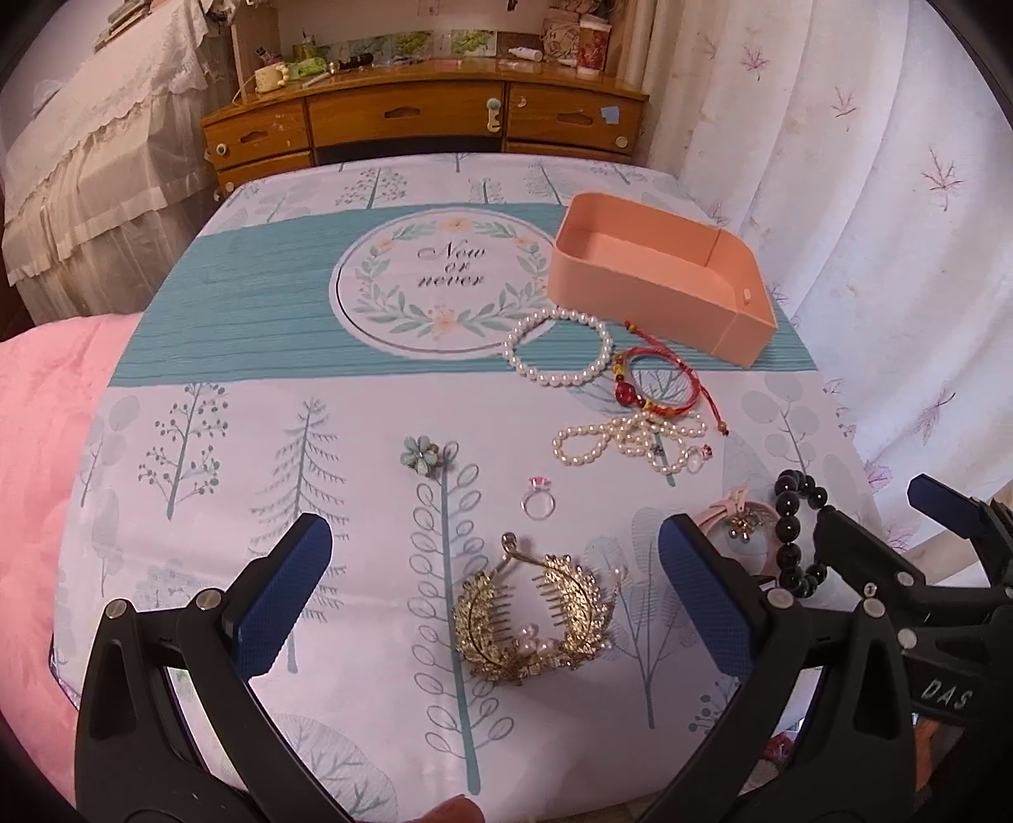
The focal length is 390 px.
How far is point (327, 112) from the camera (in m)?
0.707
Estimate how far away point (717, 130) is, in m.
0.493
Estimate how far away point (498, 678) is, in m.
0.150
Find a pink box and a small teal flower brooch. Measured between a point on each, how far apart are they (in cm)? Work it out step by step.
Pink box: at (673, 275), depth ≈ 32.6 cm
Small teal flower brooch: at (420, 455), depth ≈ 20.2 cm
Gap across the image ≈ 25.3 cm
Depth gap = 32.6 - 20.2 = 12.4 cm
Straight-line distance = √(gap across the image² + depth gap²) = √(25.3² + 12.4²) = 28.2 cm
